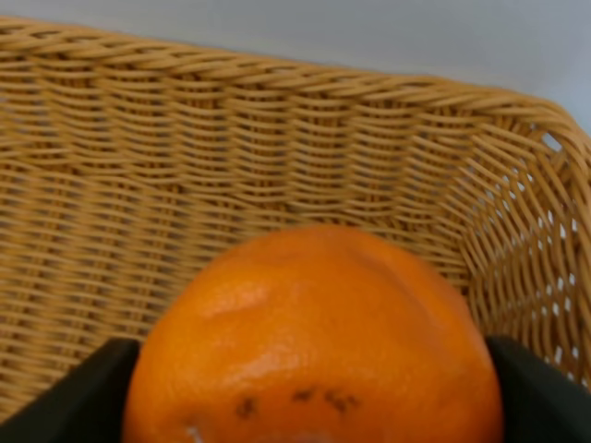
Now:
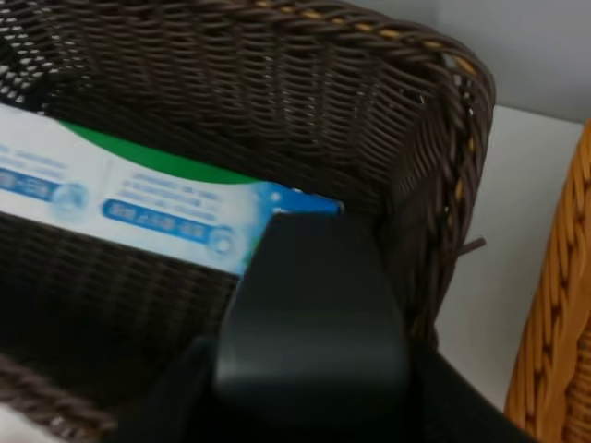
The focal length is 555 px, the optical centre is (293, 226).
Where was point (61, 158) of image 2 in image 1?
out of view
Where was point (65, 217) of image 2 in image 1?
out of view
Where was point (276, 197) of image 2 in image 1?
out of view
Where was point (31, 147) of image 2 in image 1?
out of view
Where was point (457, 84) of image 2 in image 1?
out of view
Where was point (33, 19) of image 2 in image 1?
out of view
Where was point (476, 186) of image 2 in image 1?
out of view
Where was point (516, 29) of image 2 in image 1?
out of view
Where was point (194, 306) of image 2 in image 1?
out of view
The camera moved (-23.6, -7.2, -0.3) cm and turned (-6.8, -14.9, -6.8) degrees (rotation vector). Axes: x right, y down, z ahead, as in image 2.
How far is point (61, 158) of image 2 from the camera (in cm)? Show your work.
Match in image 1: out of view, so can't triangulate
Depth: about 22.4 cm
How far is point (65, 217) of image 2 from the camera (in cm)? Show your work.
Match in image 1: out of view, so can't triangulate
Depth: about 22.1 cm
